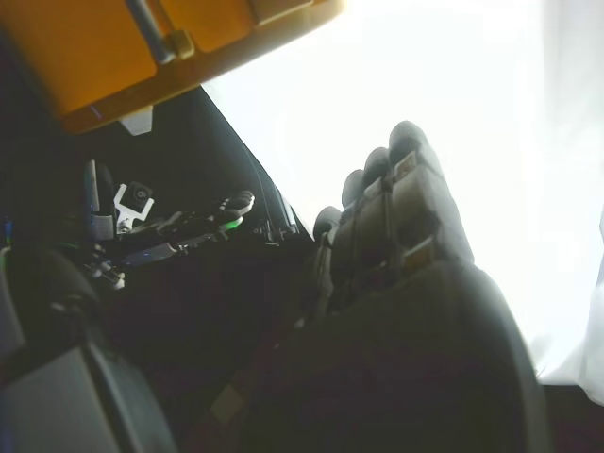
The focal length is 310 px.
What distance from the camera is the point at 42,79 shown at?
0.435 ft

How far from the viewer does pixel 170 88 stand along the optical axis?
0.141 m

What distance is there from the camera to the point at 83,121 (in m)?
0.147
